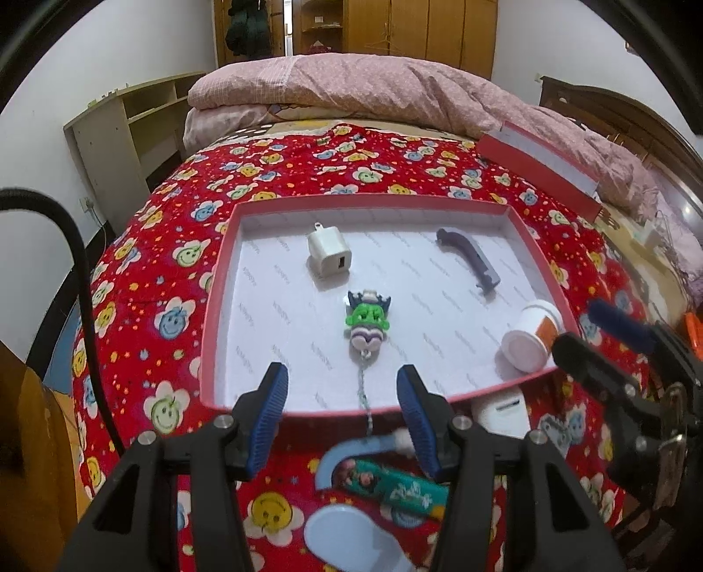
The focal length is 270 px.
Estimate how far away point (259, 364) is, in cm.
17.4
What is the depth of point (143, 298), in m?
0.197
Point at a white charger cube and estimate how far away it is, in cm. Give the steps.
Pixel: (328, 258)
Edge pixels: (309, 253), (346, 243)
Span in pixels = sqrt((346 - 309)^2 + (253 - 243)^2) = 38 px
True span ≈ 3.0 cm
Depth = focal length * true span / span in pixels = 270 * 3.0 / 38 = 21.3 cm
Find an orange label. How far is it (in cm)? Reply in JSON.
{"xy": [545, 332], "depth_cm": 14.8}
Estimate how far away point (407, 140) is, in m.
0.454
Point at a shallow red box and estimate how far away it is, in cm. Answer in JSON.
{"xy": [211, 304], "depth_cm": 16.4}
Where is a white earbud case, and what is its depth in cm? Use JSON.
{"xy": [501, 412], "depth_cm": 14.2}
